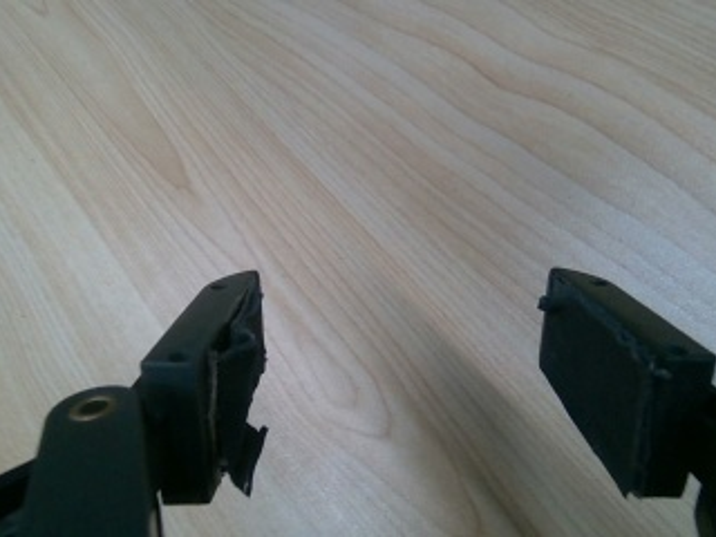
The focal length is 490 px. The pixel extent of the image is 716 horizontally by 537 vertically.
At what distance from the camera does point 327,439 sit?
0.146 m

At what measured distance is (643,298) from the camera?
0.136 metres

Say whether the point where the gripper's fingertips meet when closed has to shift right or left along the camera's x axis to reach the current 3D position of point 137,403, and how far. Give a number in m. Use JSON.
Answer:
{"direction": "left", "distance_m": 0.040}

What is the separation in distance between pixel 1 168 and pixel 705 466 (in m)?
0.264

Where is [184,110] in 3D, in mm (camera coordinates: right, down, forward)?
(-71, -65, 199)

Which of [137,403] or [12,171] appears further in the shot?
[12,171]

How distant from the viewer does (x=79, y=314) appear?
183 millimetres

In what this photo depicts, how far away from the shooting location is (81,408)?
6.6cm

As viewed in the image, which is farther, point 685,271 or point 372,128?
point 372,128

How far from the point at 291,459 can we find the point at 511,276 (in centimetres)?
8.7

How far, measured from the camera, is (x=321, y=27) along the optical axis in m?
0.194

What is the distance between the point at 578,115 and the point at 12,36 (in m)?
0.265

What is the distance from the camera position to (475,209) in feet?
0.513

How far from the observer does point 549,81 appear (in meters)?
0.163

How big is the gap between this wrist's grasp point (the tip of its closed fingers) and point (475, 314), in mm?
43

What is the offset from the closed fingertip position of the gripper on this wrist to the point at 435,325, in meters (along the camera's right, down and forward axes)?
(0.013, 0.011, 0.036)

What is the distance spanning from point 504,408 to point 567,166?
7.8 centimetres

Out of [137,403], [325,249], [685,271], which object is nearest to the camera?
[137,403]

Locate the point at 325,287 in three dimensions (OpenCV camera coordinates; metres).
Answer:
(-0.011, 0.006, 0.161)

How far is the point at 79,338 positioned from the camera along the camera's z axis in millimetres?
180

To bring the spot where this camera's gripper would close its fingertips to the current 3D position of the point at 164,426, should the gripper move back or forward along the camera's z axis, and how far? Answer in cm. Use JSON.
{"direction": "back", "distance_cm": 4.4}

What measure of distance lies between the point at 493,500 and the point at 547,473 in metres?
0.016

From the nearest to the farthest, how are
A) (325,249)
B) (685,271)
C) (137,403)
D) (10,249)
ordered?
(137,403) < (685,271) < (325,249) < (10,249)

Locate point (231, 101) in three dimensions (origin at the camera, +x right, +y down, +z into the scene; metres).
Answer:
(-0.050, -0.067, 0.194)

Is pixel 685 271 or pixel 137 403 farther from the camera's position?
pixel 685 271

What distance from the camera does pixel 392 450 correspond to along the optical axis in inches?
5.55

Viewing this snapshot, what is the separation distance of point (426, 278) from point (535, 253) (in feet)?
0.112
